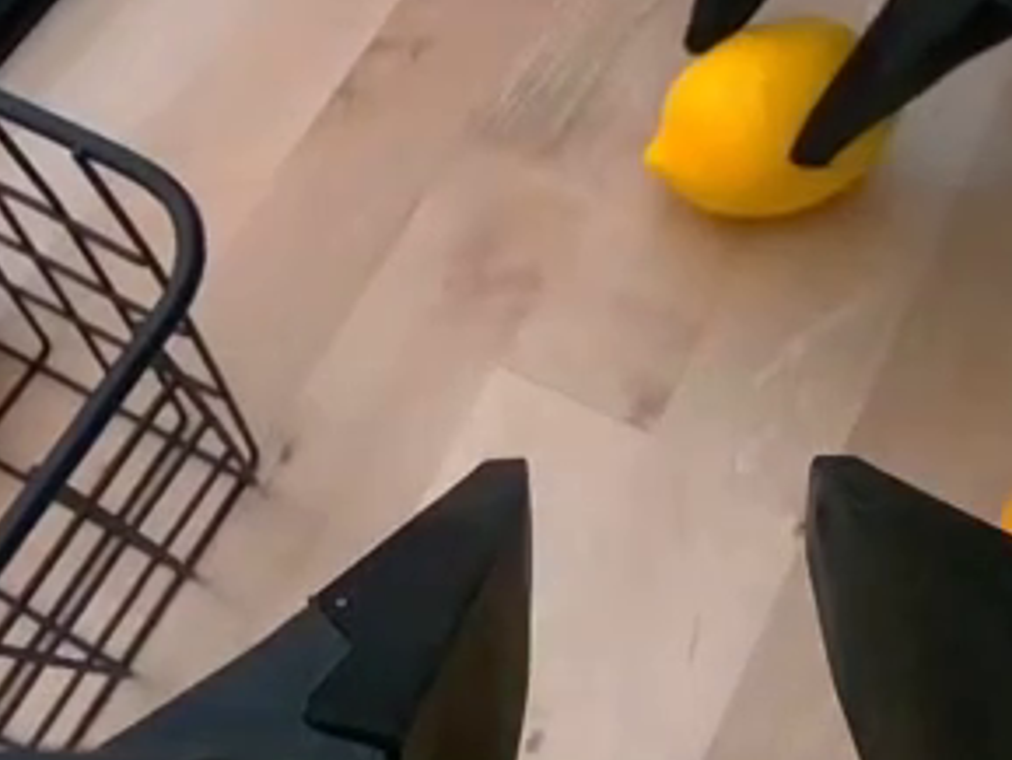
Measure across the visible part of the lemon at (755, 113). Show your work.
Real size ≈ 4.8 cm
Endpoints: (725, 42), (796, 210)
Apparent size = √((796 − 725)² + (210 − 42)²) = 182 px
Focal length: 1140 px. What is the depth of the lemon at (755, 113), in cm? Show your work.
Depth = focal length × real size / apparent size = 1140 × 4.8 / 182 = 30.1 cm
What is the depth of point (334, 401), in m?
0.314
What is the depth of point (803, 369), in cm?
30.5
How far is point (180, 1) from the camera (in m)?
0.383
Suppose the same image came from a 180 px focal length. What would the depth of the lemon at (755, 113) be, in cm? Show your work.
Depth = focal length × real size / apparent size = 180 × 4.8 / 182 = 4.7 cm
